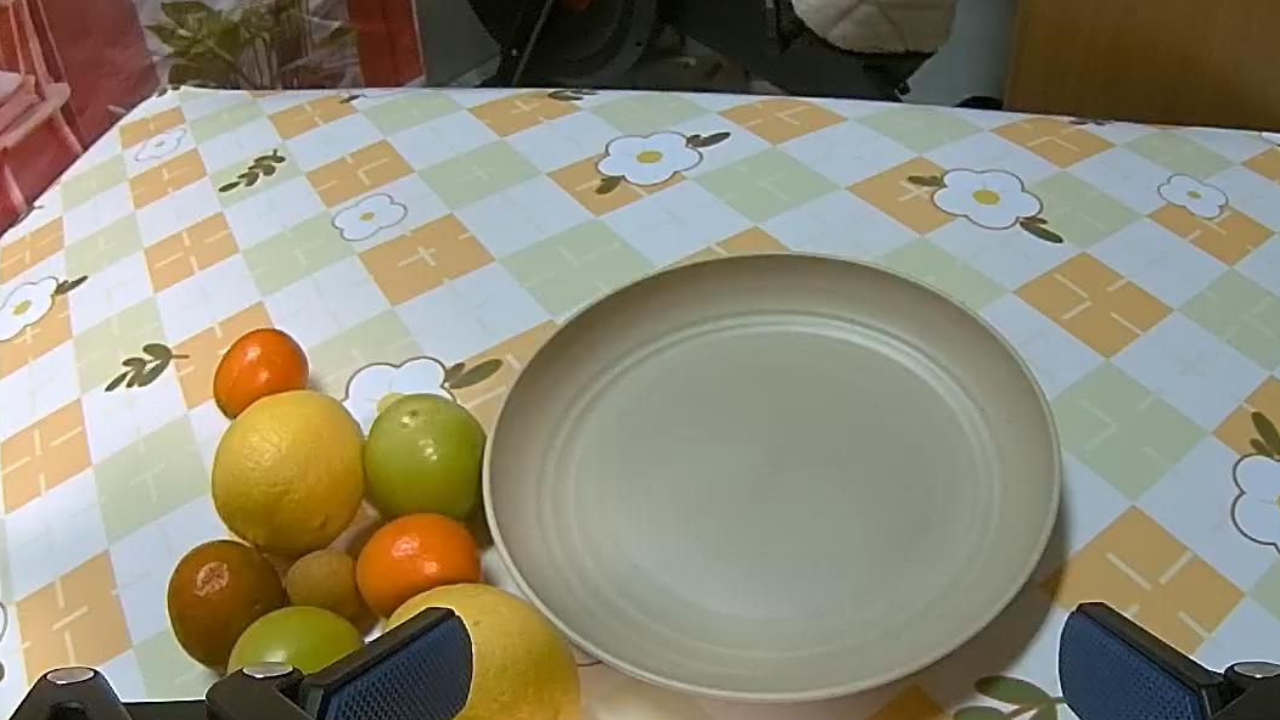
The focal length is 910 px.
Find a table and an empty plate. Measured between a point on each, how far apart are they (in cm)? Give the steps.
Table: at (1172, 305), depth ≈ 38.8 cm
Empty plate: at (770, 473), depth ≈ 32.1 cm
Gap across the image ≈ 19.8 cm
Depth gap = 38.8 − 32.1 = 6.7 cm
Distance = √(gap across the image² + depth gap²) = √(19.8² + 6.7²) = 20.9 cm
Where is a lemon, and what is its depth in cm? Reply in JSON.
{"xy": [510, 687], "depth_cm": 22.1}
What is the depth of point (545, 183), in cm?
46.0
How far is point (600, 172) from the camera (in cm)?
46.8
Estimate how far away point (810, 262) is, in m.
0.368
